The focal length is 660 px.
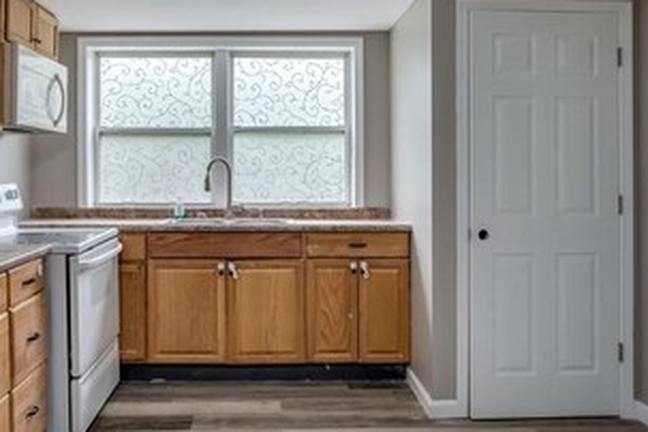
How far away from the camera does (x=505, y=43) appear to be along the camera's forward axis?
10.8 feet

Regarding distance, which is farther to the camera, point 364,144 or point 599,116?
point 364,144

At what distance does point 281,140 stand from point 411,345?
154cm

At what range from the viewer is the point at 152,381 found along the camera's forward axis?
3.90 metres

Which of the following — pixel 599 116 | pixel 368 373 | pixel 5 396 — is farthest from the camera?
pixel 368 373

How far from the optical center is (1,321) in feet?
7.78

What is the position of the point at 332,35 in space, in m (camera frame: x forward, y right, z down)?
(4.30, 0.05, -1.20)

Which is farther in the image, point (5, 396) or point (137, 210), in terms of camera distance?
point (137, 210)

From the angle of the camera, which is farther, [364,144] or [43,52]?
[364,144]

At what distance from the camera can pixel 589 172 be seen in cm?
338

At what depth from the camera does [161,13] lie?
368 cm

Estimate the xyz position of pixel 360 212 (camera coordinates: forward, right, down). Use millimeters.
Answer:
(4373, 224, -33)

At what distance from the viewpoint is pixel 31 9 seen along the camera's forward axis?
333 cm

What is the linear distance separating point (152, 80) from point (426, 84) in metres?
1.90

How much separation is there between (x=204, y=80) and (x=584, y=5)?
231cm

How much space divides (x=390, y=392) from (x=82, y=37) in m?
2.91

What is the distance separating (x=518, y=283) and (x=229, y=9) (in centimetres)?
212

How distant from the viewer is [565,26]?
331 centimetres

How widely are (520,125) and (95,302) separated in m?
2.27

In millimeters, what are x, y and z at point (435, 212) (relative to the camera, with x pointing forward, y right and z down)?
(3324, 537, -26)

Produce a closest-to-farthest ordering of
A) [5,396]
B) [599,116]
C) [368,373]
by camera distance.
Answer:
1. [5,396]
2. [599,116]
3. [368,373]

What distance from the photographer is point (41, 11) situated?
3.49 metres

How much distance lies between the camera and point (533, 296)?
11.1 ft
